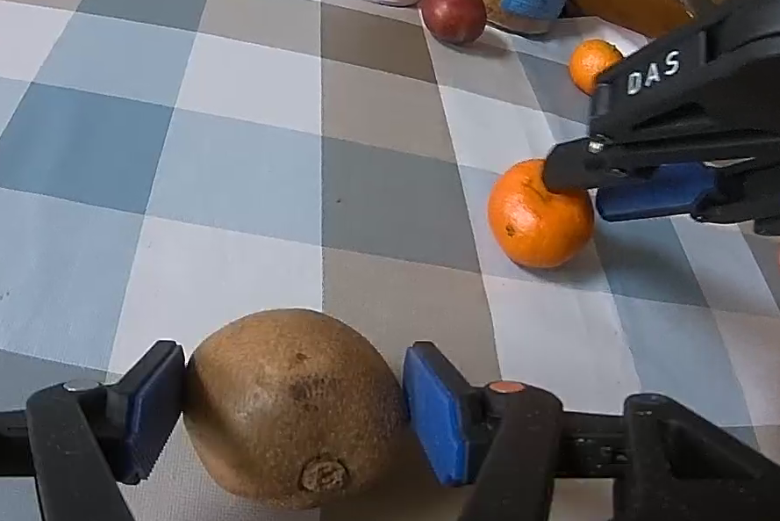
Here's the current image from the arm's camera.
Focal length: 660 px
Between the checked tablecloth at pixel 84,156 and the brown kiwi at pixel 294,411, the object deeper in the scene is the checked tablecloth.
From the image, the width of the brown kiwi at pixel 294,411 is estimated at 0.048 m.
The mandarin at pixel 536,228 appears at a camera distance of 0.232 m.
